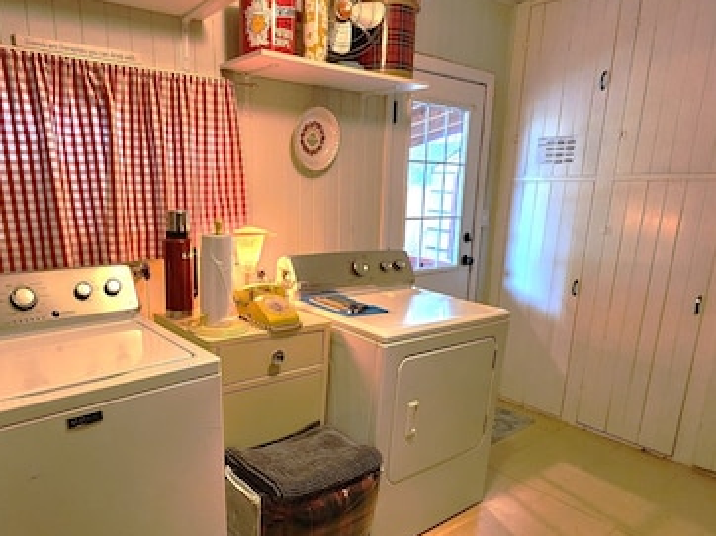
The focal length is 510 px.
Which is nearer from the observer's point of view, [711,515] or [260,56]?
[260,56]

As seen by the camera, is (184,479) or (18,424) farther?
(184,479)

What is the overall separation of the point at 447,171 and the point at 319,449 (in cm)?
213

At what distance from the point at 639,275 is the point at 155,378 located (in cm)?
276

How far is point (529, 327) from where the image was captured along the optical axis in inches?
139

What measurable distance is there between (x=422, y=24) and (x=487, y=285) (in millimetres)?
1718

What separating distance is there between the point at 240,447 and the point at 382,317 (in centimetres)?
73

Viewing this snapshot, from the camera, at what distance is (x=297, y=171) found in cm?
247

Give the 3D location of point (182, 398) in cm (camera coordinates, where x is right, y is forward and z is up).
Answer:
(-45, 123, -33)

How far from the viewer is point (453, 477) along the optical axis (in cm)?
222

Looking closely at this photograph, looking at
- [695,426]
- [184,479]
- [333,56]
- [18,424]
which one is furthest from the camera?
[695,426]

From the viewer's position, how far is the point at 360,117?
2.71 m

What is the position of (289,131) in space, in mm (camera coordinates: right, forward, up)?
(-334, 2411, 613)

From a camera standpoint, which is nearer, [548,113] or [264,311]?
[264,311]

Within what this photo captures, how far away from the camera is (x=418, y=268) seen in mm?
3231

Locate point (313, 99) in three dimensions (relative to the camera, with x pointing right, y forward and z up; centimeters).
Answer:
(-23, 248, 77)

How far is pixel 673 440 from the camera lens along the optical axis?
297 cm

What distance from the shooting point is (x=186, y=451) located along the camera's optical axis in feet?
4.13

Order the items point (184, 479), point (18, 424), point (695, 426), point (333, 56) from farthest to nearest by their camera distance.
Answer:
1. point (695, 426)
2. point (333, 56)
3. point (184, 479)
4. point (18, 424)

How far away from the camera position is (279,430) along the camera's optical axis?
1797 mm

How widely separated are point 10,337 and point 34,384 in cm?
40

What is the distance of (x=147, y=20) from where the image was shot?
1909mm

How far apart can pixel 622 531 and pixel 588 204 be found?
177cm
